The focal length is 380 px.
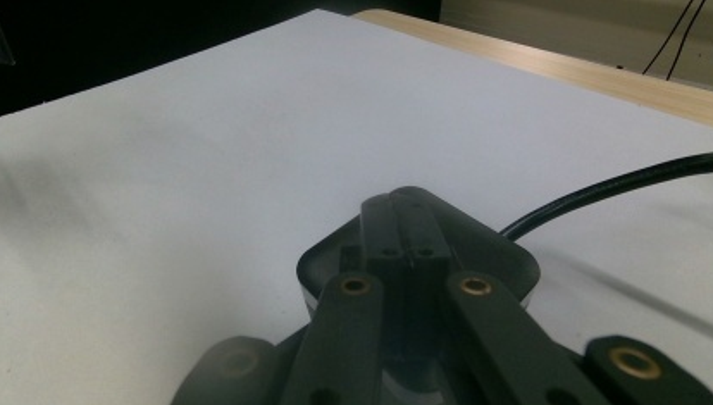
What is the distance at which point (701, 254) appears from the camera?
17.6 centimetres

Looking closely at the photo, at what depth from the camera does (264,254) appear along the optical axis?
0.200m

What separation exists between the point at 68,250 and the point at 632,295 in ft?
0.963

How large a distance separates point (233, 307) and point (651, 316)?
0.185 m

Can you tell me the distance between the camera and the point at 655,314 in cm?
15.8

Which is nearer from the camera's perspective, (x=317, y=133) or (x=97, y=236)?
(x=97, y=236)

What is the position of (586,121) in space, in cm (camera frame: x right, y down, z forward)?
(16.2, -5.7, 26.1)

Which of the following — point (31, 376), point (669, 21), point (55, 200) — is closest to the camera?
point (31, 376)

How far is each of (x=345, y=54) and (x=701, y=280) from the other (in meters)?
0.330

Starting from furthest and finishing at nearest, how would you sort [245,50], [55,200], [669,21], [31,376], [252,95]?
1. [669,21]
2. [245,50]
3. [252,95]
4. [55,200]
5. [31,376]

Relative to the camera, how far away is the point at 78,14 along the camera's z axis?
21.45 inches

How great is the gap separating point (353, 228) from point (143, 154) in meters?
0.235

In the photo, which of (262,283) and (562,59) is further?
(562,59)

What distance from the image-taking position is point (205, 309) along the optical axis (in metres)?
0.178

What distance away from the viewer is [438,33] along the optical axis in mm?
452

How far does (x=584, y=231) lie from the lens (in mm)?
192

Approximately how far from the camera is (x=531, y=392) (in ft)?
0.157

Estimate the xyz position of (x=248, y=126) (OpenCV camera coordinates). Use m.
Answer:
(-0.085, -0.060, 0.297)

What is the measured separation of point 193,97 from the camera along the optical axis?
34.2 cm

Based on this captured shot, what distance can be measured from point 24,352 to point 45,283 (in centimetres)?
4.0

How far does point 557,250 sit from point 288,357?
16.6 centimetres

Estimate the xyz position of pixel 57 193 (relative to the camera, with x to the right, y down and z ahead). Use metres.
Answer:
(-0.203, -0.006, 0.253)

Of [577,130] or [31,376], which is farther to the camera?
[577,130]
